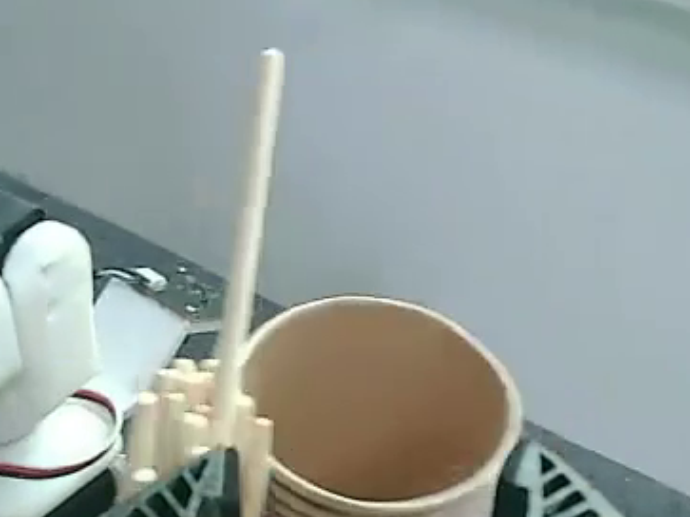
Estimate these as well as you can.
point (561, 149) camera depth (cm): 44.8
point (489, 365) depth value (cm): 23.7
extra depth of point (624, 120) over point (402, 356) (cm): 16.7
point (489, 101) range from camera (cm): 45.7
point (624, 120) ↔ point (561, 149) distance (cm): 3.4
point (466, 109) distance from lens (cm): 46.5
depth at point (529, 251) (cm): 48.1
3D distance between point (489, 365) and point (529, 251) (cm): 25.4
